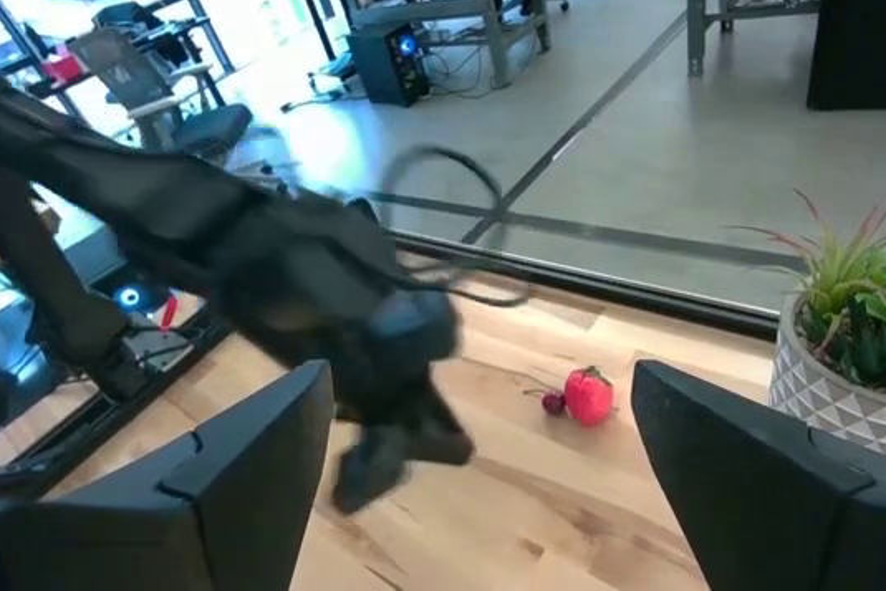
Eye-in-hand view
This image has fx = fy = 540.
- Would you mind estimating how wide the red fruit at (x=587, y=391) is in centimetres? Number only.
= 4.7
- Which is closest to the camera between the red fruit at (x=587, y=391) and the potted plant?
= potted plant
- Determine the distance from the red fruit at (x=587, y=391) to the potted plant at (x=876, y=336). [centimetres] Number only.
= 21.8
